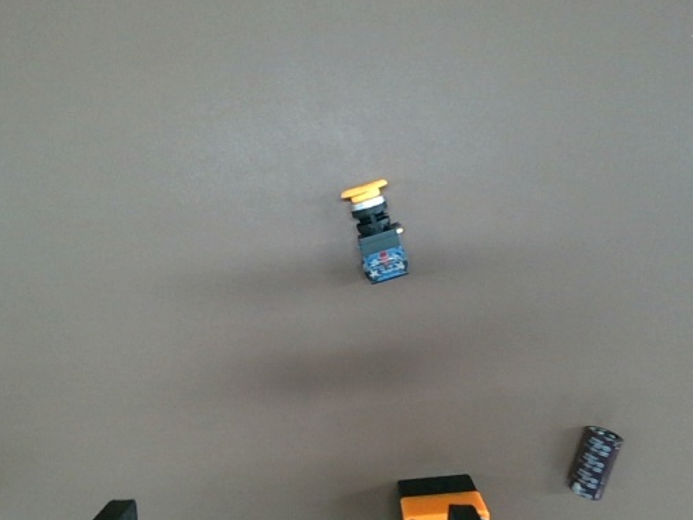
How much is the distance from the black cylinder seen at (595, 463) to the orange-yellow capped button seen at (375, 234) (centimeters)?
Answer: Straight line: 29.0 cm.
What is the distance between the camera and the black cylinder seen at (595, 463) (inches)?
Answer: It's 18.8 in away.
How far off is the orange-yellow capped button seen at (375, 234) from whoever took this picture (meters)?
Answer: Looks like 0.430 m.
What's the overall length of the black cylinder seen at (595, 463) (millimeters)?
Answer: 67 mm.
